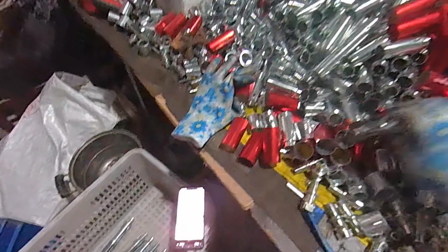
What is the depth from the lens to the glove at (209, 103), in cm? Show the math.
Opposite edges: (235, 57), (189, 143)
Physical size parallel to the image plane ≈ 18.7 cm
Size in the image = sqrt((235 - 189)^2 + (143 - 57)^2) = 98 px
Focal length ≈ 230 px
Depth = focal length * physical size / size in the image = 230 * 18.7 / 98 = 43.9 cm
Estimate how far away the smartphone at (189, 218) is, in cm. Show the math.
Opposite edges: (189, 187), (189, 250)
Physical size parallel to the image plane ≈ 17.0 cm
Size in the image = 250 - 187 = 63 px
Depth = focal length * physical size / size in the image = 230 * 17.0 / 63 = 62.1 cm
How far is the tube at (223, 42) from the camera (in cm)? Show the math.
Opposite edges: (208, 49), (235, 32)
Physical size parallel to the image plane ≈ 7.1 cm
Size in the image = sqrt((235 - 208)^2 + (49 - 32)^2) = 32 px
Depth = focal length * physical size / size in the image = 230 * 7.1 / 32 = 51.0 cm
